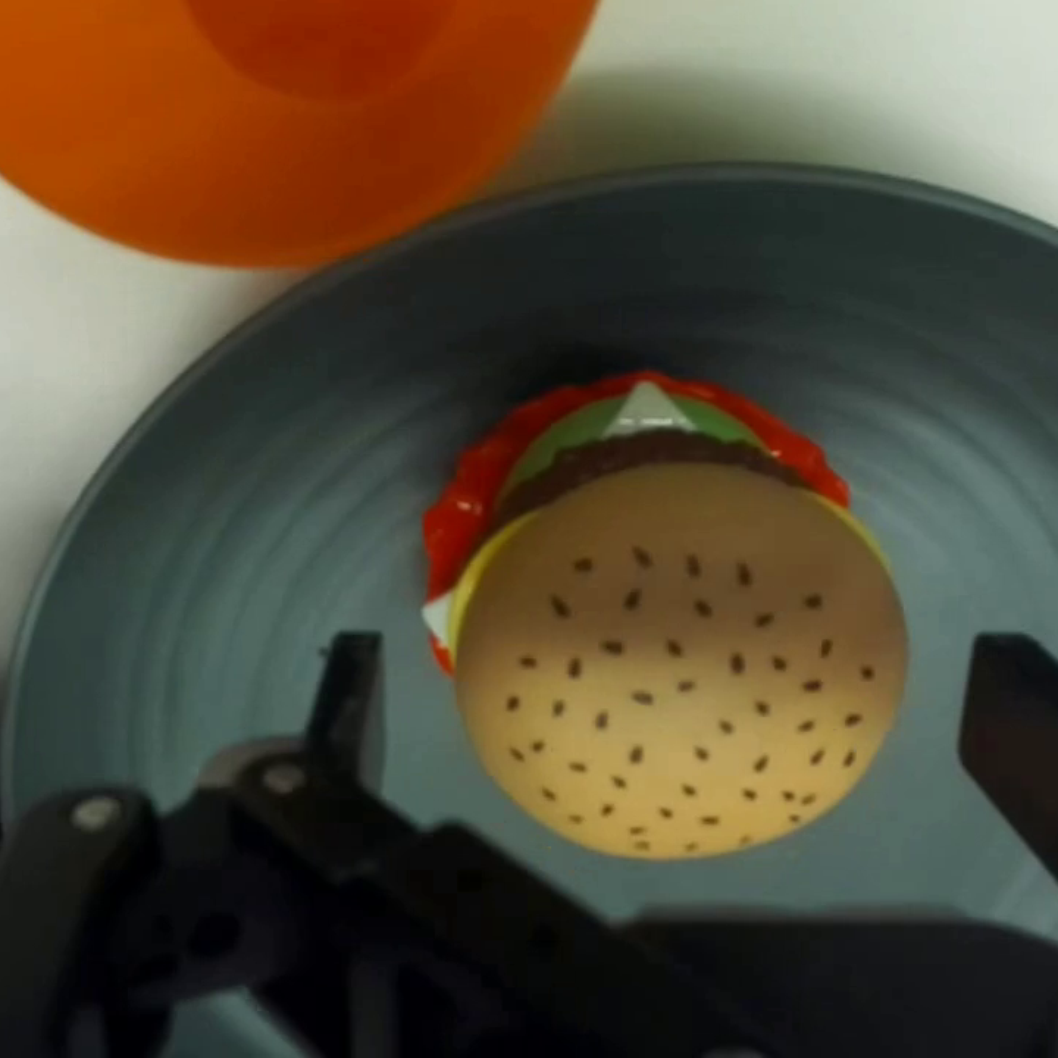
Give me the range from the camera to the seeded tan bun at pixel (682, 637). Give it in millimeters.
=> 147 mm.
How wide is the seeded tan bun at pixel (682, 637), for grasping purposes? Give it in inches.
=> 2.6 in.
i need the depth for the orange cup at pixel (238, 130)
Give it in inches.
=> 6.5 in.
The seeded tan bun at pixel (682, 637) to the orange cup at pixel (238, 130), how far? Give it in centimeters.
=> 10.1 cm.
